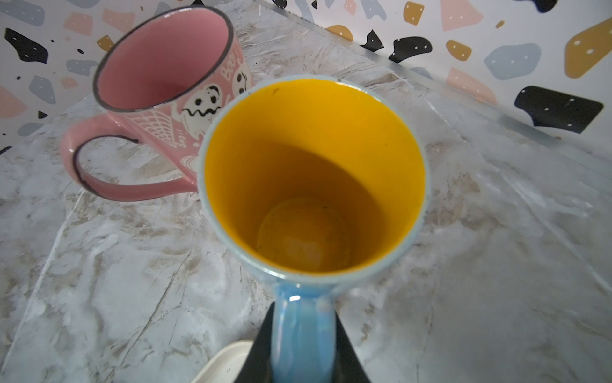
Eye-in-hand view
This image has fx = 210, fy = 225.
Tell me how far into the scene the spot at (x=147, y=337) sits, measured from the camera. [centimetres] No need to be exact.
Depth: 18 cm.
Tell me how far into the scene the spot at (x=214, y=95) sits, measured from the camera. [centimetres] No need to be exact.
Depth: 12 cm.
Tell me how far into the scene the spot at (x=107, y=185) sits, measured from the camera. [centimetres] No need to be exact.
Depth: 14 cm.
